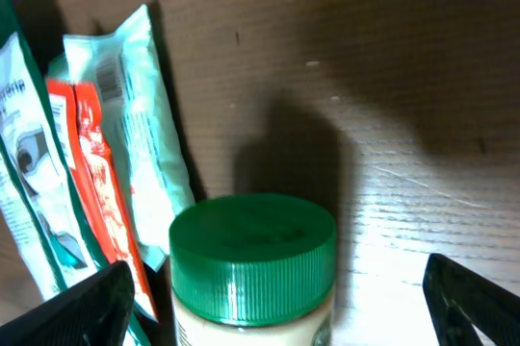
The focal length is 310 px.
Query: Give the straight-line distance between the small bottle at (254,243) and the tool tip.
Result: Looks like 1.5 cm.
